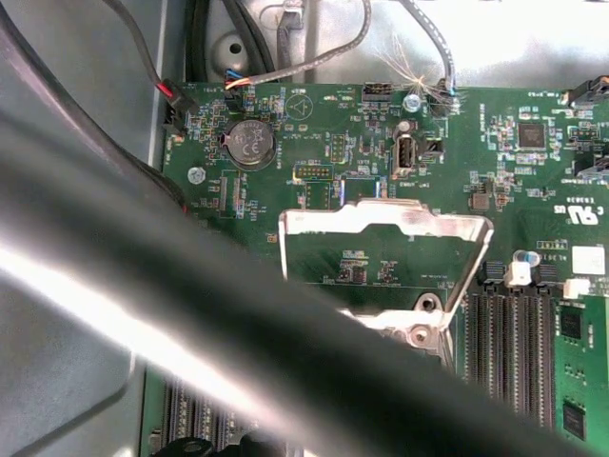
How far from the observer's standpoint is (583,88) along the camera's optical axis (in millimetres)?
157

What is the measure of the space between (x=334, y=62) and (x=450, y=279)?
11.6cm

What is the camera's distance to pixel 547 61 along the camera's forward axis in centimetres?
18.2

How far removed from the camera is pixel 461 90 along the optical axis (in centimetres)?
16.7

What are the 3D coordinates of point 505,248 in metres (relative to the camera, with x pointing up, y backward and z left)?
(-0.006, -0.159, -0.085)

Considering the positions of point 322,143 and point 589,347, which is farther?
point 322,143

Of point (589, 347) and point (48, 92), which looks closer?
point (48, 92)

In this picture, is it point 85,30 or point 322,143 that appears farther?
point 322,143

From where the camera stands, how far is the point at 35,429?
10.2cm

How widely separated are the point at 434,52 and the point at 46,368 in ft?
0.660

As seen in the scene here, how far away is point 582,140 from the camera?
0.162 m

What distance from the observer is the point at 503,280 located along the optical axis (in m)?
0.147

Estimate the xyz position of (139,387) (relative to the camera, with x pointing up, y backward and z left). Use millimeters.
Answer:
(-65, -158, 70)

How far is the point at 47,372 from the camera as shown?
106 millimetres

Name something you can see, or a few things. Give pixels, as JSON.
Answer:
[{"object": "cpu cover", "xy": [383, 219]}]

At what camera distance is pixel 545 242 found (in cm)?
15.8

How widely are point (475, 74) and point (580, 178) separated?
0.068m

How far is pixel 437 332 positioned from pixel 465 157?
0.076 metres
